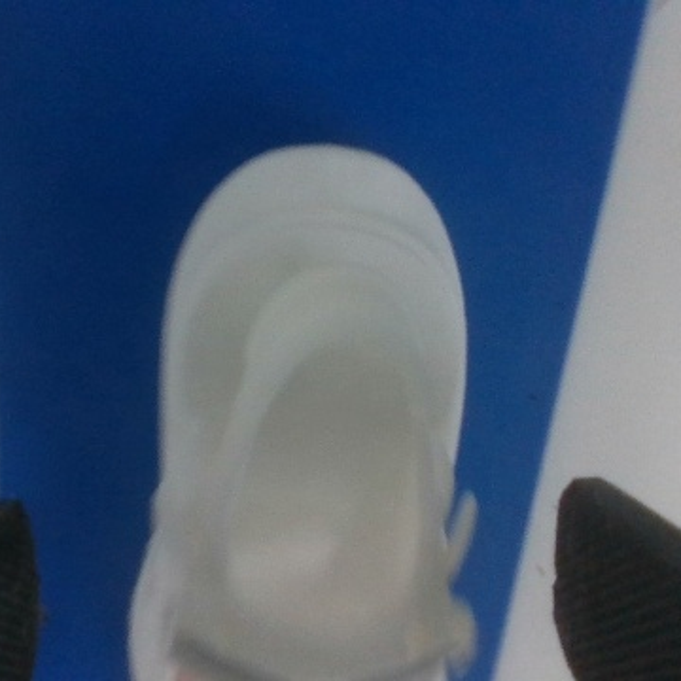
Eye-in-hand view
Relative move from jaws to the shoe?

0.1 inches to the right, then 0.1 inches up, then 1.2 inches forward

